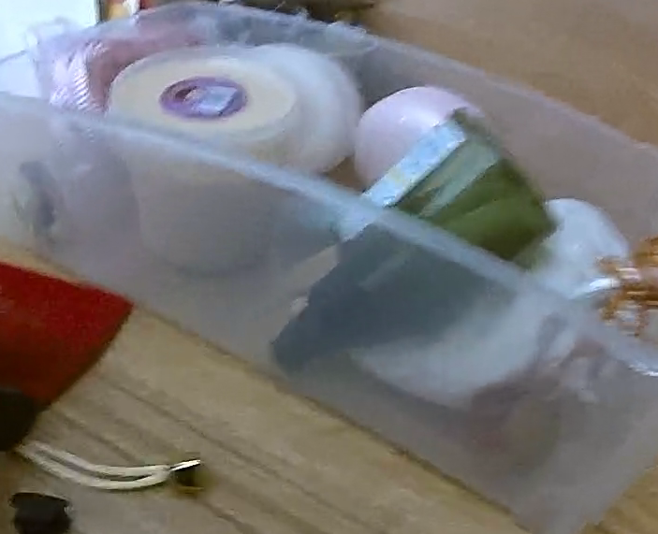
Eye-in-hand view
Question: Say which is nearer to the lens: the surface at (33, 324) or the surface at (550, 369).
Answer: That's the surface at (550, 369).

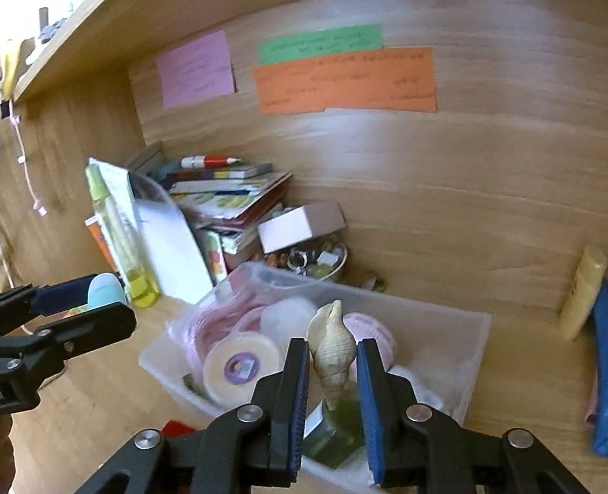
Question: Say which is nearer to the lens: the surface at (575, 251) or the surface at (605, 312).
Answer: That's the surface at (605, 312).

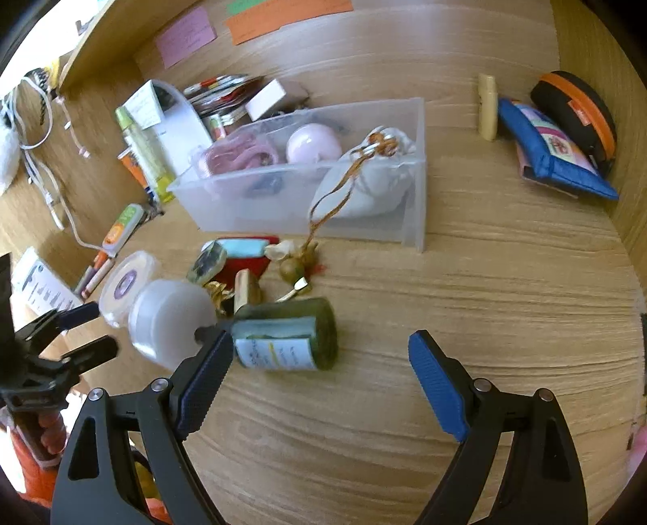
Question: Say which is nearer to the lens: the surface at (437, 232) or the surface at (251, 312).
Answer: That's the surface at (251, 312).

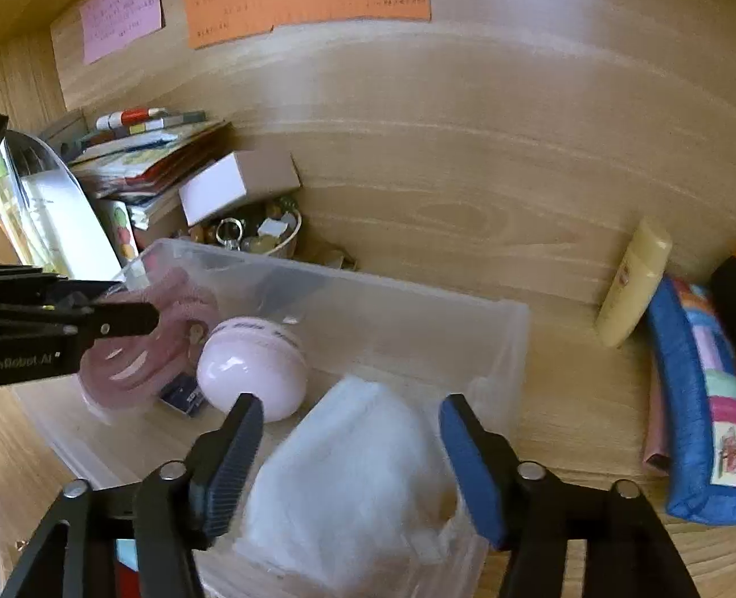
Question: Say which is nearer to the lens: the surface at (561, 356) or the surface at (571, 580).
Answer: That's the surface at (571, 580).

